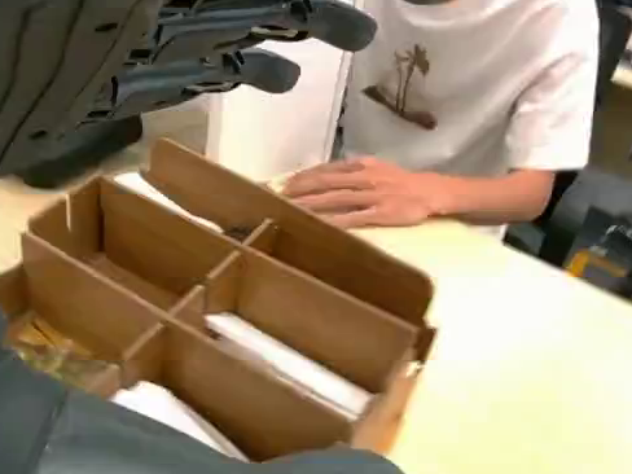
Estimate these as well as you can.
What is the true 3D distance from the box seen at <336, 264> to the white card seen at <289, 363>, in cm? Somewhere around 5.9cm.
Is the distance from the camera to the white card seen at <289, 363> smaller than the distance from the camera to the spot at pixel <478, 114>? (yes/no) yes
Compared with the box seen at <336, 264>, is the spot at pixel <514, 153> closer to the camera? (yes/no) no
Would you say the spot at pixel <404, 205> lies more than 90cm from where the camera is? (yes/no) no
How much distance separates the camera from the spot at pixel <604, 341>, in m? Approximately 0.504m.
